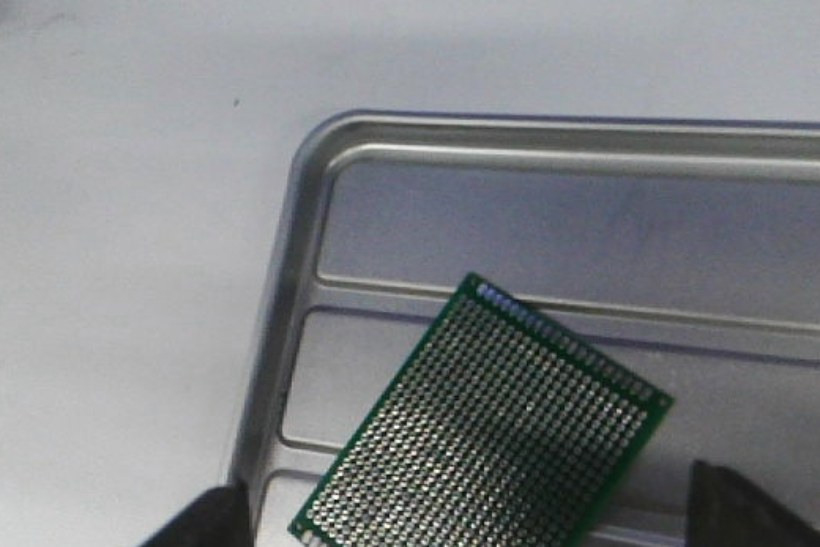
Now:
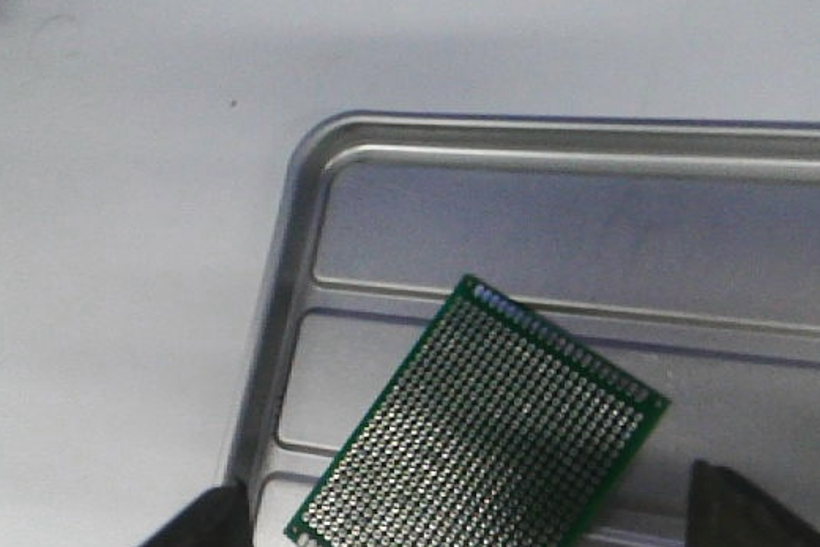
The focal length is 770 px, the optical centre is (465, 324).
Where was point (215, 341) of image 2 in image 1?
[218, 339]
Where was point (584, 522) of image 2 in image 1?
[588, 520]
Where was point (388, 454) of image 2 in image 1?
[392, 452]
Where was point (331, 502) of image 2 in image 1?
[335, 499]
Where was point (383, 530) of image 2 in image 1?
[387, 527]
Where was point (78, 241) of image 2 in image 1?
[80, 240]
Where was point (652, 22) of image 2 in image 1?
[655, 23]
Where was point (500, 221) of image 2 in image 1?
[504, 220]
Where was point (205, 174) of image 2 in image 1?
[208, 172]
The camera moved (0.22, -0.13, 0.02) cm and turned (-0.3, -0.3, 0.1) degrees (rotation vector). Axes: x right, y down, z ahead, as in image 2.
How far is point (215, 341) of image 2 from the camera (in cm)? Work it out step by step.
Match in image 1: (218, 339)
Lens distortion: small
With the camera's turn undone = (218, 339) rotated by (0.3, 0.3, -0.1) degrees = (222, 335)
Parallax in x = 222 − 215 = 7 px, too small to triangulate
Depth ≈ 22.1 cm
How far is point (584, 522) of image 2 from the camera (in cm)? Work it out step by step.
Match in image 1: (588, 520)
Lens distortion: small
With the camera's turn undone = (588, 520) rotated by (0.3, 0.3, -0.1) degrees = (592, 516)
Parallax in x = 592 − 584 = 8 px, too small to triangulate
Depth ≈ 18.1 cm
